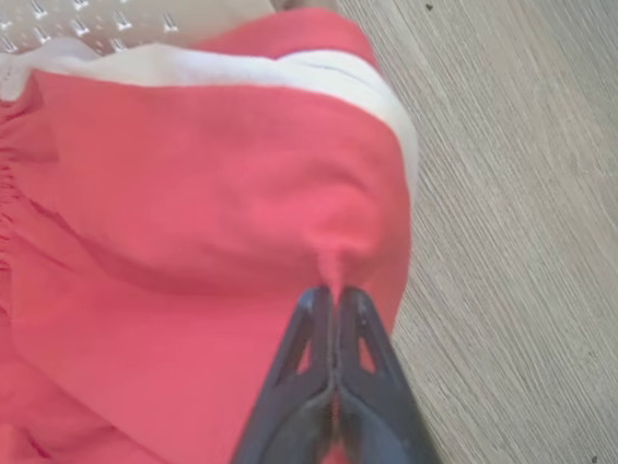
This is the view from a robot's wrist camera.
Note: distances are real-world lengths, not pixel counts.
The distance of point column 466, row 95 from point column 190, row 195 is about 21.7 cm.
Taking depth into account, point column 55, row 93 and point column 575, row 436 are 32.6 cm apart.
From the viewpoint of this photo, point column 617, row 8 is 34.5 cm away.
